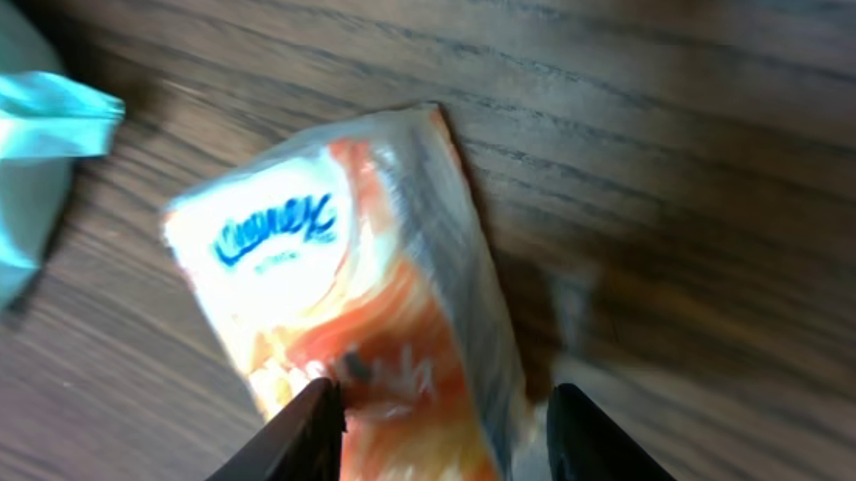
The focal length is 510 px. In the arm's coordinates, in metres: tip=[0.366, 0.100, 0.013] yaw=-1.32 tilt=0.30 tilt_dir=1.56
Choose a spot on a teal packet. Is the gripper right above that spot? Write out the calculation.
Teal packet: at (42, 121)
Where the gripper would land: (455, 407)
Gap right in the picture ≈ -0.083 m
Gap up in the picture ≈ 0.050 m
Picture right, in the arm's axes = (cos(yaw), sin(yaw)) = (cos(-1.32), sin(-1.32)) = (0.248, -0.969)
Picture up, in the arm's axes = (-sin(yaw), cos(yaw)) = (0.969, 0.248)
Move = gap right × picture right + gap up × picture up = -0.083 × (0.248, -0.969) + 0.050 × (0.969, 0.248) = (0.028, 0.093) m
Goal = tip + move = (0.366, 0.100) + (0.028, 0.093) = (0.394, 0.193) m
Distance to move = √(0.028² + 0.093²) = 0.097 m
Lined up (within 0.02 m)? 0.097 ≥ 0.02, so no
